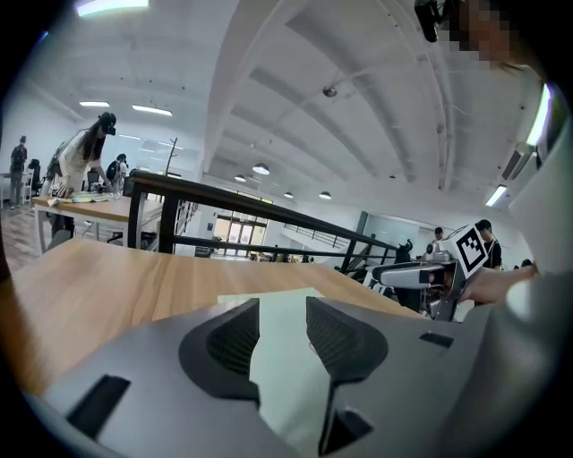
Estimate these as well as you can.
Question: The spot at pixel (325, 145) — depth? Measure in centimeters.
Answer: ~425.9 cm

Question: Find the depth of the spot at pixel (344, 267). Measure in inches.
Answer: ~52.4 in

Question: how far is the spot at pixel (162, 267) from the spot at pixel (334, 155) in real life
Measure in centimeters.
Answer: ~585.2 cm

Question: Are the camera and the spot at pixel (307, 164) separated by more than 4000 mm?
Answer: yes

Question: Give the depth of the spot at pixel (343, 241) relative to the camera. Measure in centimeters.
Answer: ~663.3 cm

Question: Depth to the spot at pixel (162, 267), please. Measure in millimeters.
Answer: ~313 mm

